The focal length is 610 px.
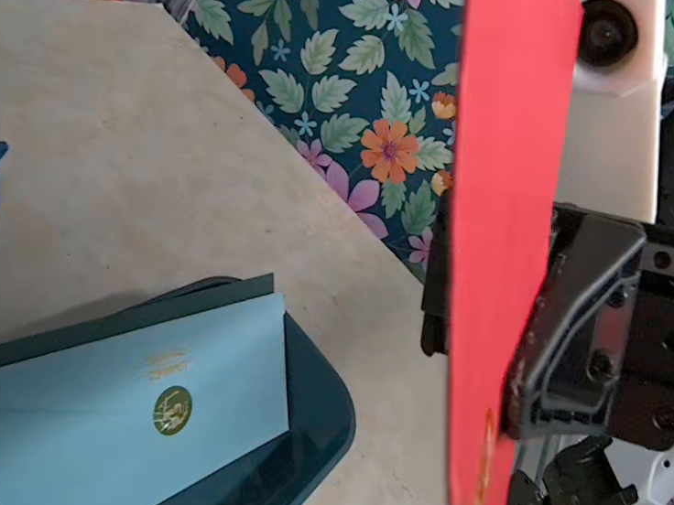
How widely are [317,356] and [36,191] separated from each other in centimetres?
26.7

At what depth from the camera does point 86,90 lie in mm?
708

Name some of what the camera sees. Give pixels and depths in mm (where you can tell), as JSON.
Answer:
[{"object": "light blue envelope", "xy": [135, 420], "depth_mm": 421}, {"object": "red envelope", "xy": [504, 144]}]

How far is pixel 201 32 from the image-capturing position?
97.6 centimetres

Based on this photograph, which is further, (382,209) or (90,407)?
(382,209)

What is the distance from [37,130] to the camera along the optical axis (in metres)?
0.628

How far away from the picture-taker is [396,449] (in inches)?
23.87

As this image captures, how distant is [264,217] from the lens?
2.422 ft

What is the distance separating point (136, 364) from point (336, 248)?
38.9 cm

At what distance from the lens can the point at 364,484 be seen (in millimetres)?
560

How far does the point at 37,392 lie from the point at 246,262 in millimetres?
307

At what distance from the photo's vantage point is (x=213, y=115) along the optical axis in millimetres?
822

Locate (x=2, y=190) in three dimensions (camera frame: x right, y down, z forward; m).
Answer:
(-0.255, -0.048, 0.557)

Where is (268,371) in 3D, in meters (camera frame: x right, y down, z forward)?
(-0.048, 0.088, 0.517)

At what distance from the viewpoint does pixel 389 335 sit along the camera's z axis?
2.369 ft

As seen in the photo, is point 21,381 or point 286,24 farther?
point 286,24

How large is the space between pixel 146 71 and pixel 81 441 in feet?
1.696

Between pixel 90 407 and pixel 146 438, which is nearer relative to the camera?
pixel 90 407
